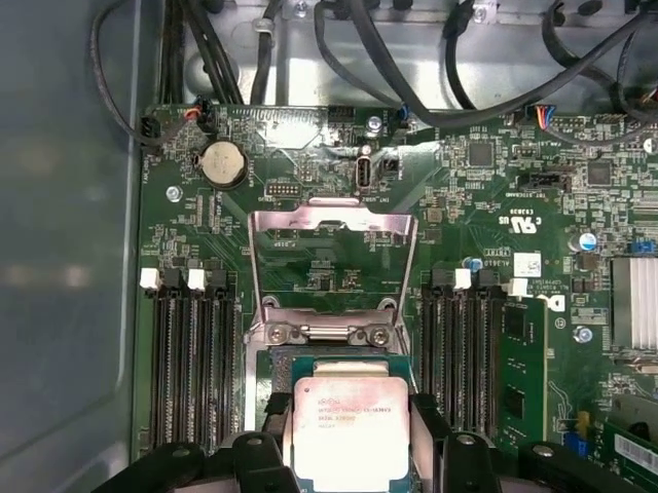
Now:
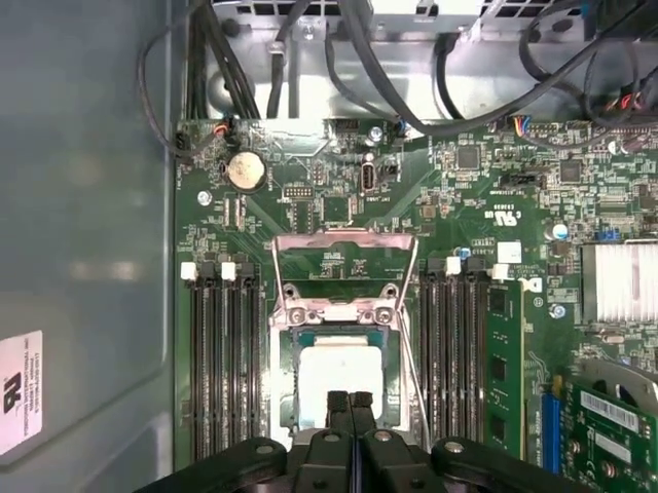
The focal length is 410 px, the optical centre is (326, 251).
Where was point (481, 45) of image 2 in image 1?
[497, 28]
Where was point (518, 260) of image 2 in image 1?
[537, 274]
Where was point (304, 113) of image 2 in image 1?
[294, 100]
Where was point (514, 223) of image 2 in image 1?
[533, 230]
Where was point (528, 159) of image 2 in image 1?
[551, 157]
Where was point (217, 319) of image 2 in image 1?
[184, 336]
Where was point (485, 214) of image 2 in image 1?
[500, 219]
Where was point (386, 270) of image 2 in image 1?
[383, 283]
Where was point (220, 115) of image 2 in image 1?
[194, 98]
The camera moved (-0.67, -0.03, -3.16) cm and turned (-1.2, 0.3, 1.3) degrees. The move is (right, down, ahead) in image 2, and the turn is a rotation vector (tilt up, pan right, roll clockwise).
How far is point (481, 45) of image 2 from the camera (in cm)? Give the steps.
Match in image 1: (497, 28)
Lens distortion: small
Corrected for the turn = (497, 28) rotated by (1.2, -0.3, -1.3) degrees = (491, 13)
Disparity in y = 13 - 45 = -32 px
Pixels from centre = 13 - 251 = -238 px
Depth = (focal length * move down - pixels from centre * move ahead) / disparity = (410 * (-0.03) - (-238) * (-3.16)) / (-32) = (-12.3 - 752.08) / (-32) = -764.38 / (-32) = 23.9 cm
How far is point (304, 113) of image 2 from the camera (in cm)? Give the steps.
Match in image 1: (294, 100)
Lens distortion: small
Corrected for the turn = (294, 100) rotated by (1.2, -0.3, -1.3) degrees = (288, 91)
Disparity in y = 91 - 113 = -22 px
Pixels from centre = 91 - 251 = -160 px
Depth = (focal length * move down - pixels from centre * move ahead) / disparity = (410 * (-0.03) - (-160) * (-3.16)) / (-22) = (-12.3 - 505.6) / (-22) = -517.9 / (-22) = 23.5 cm
